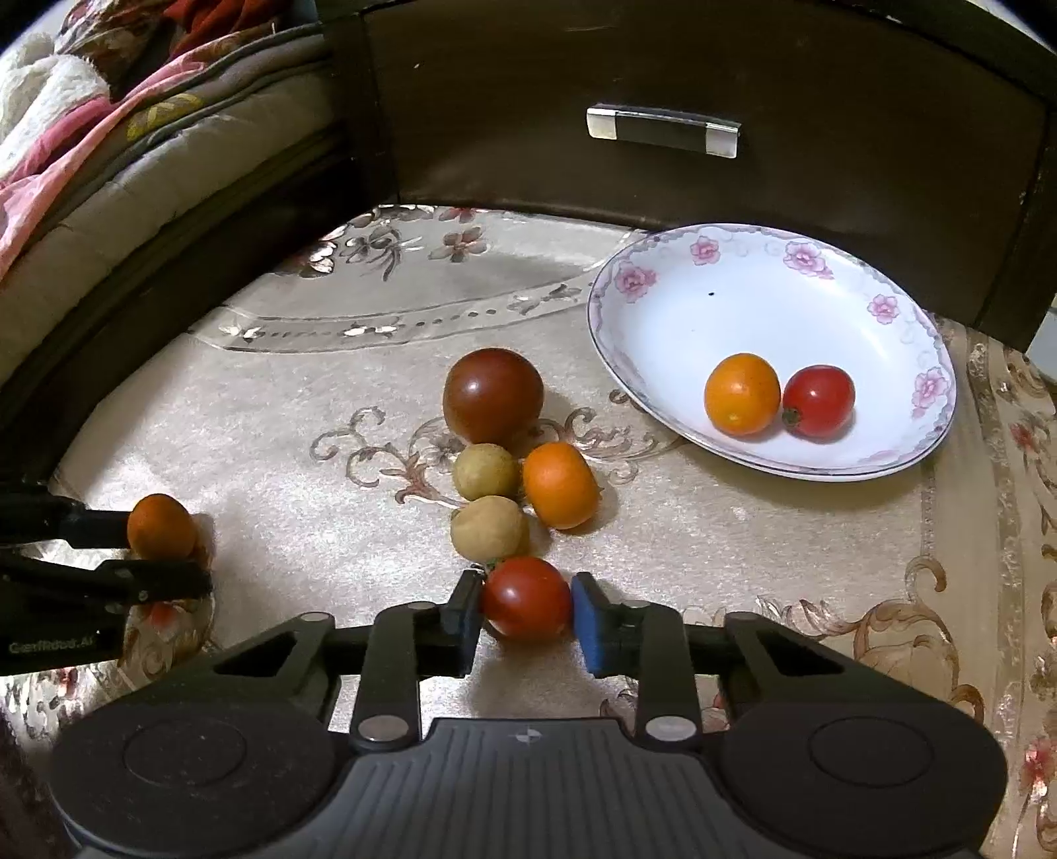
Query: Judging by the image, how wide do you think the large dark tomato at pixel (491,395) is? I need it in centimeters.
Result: The large dark tomato at pixel (491,395): about 4.1 centimeters.
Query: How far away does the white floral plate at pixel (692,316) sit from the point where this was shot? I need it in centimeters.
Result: 24.3 centimeters from the camera.
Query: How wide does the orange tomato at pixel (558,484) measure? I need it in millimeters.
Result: roughly 25 millimeters
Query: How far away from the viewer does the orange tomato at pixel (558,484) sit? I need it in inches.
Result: 6.7 inches or so.
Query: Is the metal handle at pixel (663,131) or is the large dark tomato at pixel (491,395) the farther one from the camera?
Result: The metal handle is the more distant one.
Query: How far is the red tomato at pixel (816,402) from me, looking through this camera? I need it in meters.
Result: Its depth is about 0.171 meters.
